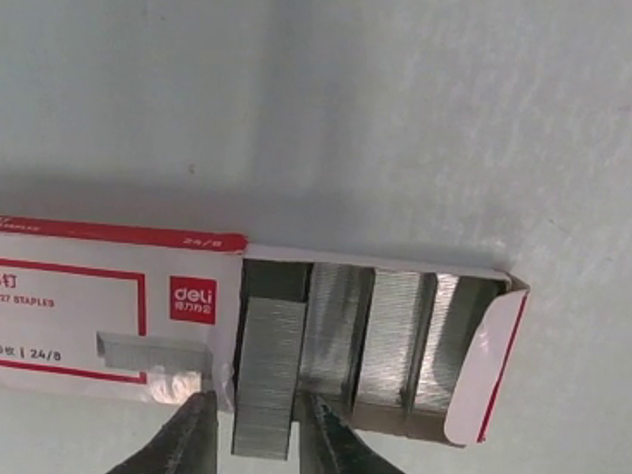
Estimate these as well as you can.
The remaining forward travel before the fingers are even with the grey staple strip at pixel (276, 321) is 13 mm.
